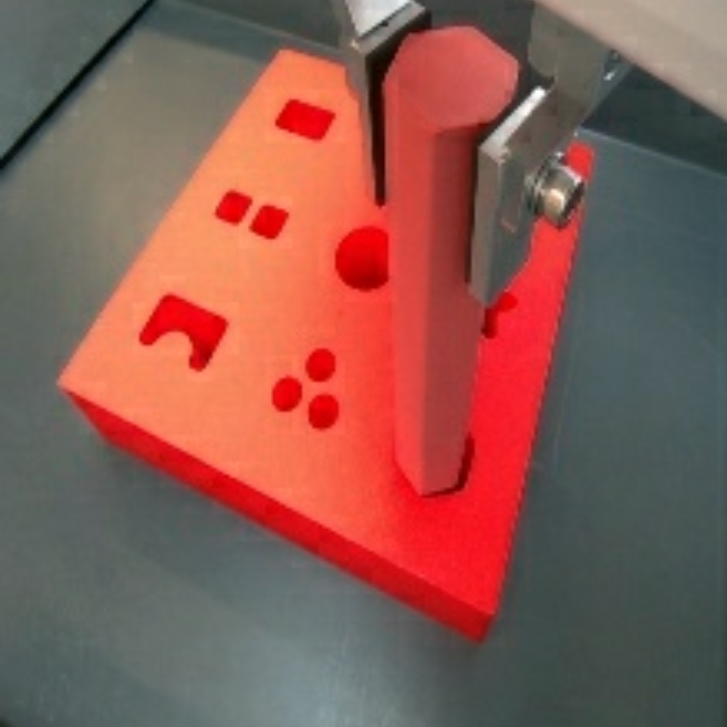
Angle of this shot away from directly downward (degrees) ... 31
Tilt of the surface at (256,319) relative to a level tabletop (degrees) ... 0
